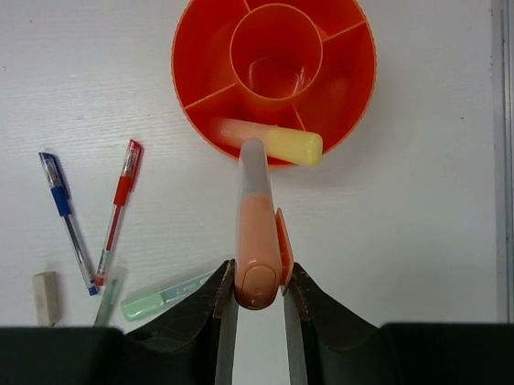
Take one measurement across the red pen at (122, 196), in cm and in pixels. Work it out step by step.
Actual span ≈ 14.8 cm
Opposite edges: (98, 285), (137, 143)
Span in pixels = √((137 - 98)² + (285 - 143)²) = 147 px
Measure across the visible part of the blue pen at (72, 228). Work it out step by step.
Actual span ≈ 14.7 cm
Opposite edges: (47, 153), (94, 294)
Span in pixels = √((94 - 47)² + (294 - 153)²) = 149 px
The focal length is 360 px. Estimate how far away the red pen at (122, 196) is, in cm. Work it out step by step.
Depth = focal length · actual span / span in pixels = 360 · 14.8 / 147 = 36.2 cm
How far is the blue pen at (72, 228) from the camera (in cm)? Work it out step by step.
Depth = focal length · actual span / span in pixels = 360 · 14.7 / 149 = 35.5 cm
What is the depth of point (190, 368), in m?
0.060
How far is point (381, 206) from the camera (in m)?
0.366
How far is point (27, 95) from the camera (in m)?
0.348
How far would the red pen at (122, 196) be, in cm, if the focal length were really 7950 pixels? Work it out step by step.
Depth = focal length · actual span / span in pixels = 7950 · 14.8 / 147 = 800.4 cm
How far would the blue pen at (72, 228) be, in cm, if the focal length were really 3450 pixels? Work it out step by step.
Depth = focal length · actual span / span in pixels = 3450 · 14.7 / 149 = 340.4 cm
